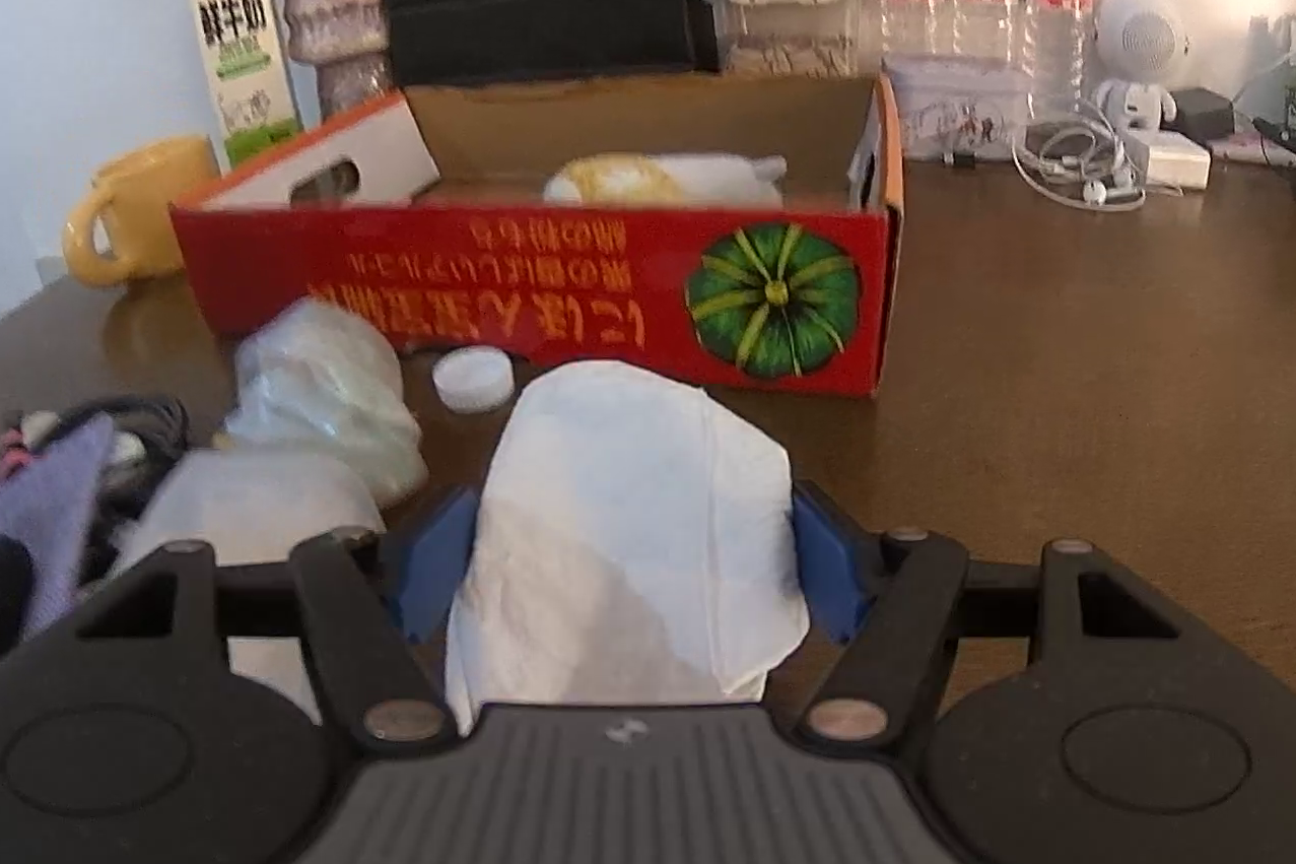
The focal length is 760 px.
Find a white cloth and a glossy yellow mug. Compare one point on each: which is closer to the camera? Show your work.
White cloth: at (634, 543), depth ≈ 12.0 cm
Glossy yellow mug: at (132, 190), depth ≈ 41.6 cm
Compare the depths: 12.0 < 41.6
Closer: white cloth
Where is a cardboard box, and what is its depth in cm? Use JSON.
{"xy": [403, 213], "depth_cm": 27.4}
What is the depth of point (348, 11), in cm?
58.2
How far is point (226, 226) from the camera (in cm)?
30.8
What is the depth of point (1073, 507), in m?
0.20
